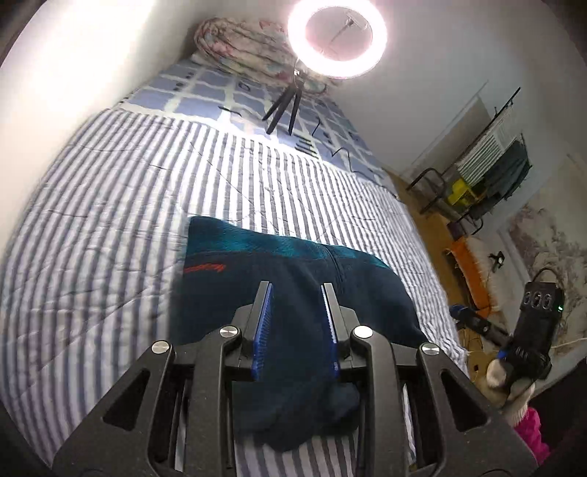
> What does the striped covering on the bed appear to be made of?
The striped covering appears to be made of woven fabric.
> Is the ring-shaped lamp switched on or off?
The ring-shaped lamp is switched on.
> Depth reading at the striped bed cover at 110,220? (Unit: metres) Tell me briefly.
It's roughly 0.23 metres from the lens.
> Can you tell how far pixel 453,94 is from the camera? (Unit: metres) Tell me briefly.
Pixel 453,94 sits about 1.32 metres away.
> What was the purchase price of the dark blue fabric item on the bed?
The photo cannot show its price.
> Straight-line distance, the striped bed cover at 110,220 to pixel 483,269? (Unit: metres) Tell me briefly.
approx 2.04 metres
